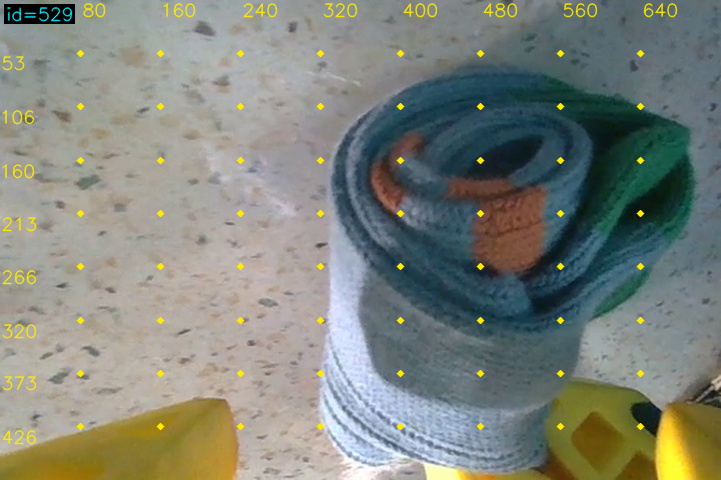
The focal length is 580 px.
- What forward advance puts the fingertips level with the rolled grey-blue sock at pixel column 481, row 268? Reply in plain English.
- The forward distance from the fingertips along the approach axis to the rolled grey-blue sock at pixel column 481, row 268 is 0.4 inches.
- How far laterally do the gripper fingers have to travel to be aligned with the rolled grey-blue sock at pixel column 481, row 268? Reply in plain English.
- To line the gripper up with the rolled grey-blue sock at pixel column 481, row 268, it needs to move 0.2 inches to the right.
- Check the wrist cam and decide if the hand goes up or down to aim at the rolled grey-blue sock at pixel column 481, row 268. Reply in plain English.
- Going by the hand-eye camera, the hand must shift toward the rolled grey-blue sock at pixel column 481, row 268 up.
